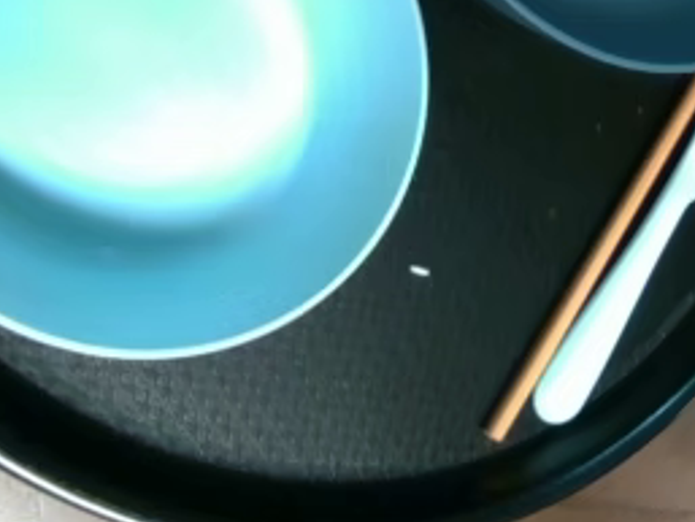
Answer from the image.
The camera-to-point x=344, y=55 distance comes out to 227 mm.
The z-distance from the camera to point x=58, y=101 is 222 mm.
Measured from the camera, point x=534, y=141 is 281 mm away.
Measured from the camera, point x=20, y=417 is 224 mm away.
